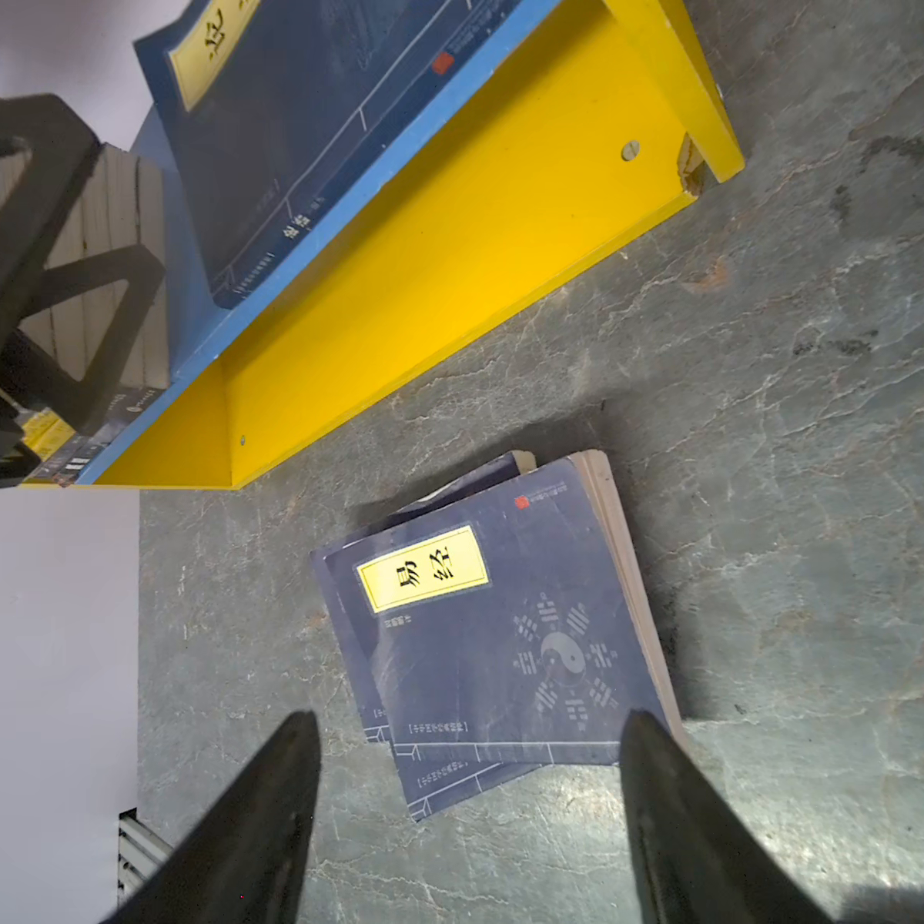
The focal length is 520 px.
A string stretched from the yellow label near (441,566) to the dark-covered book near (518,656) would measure 6.4 cm.
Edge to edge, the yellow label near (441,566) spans 3.1 cm.
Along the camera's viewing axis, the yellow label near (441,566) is 30.5 cm out.
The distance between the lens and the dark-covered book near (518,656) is 27.7 cm.
